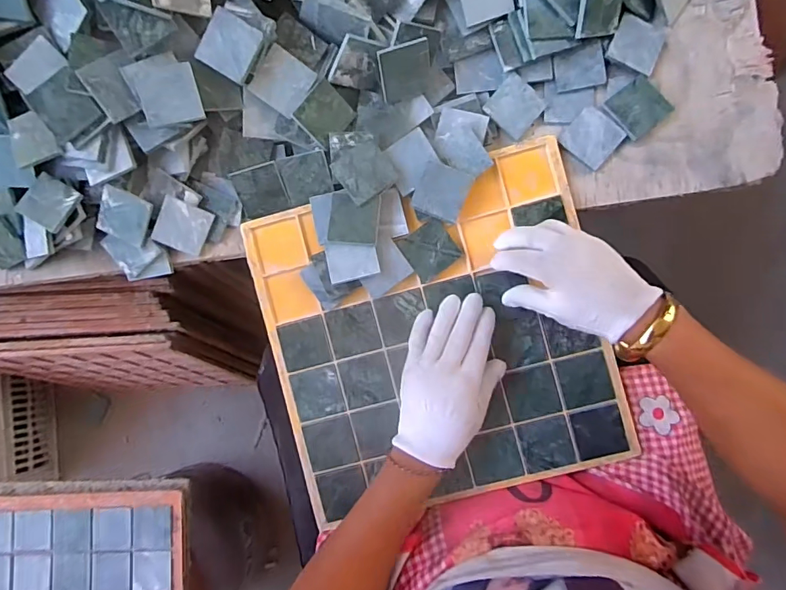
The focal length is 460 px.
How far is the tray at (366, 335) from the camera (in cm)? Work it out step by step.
Edges: (293, 440), (614, 355)
True size ≈ 33.5 cm
Size in the image = √((614 - 293)² + (440 - 355)²) = 332 px
Distance from the camera = focal length · true size / size in the image = 460 · 33.5 / 332 = 46.4 cm
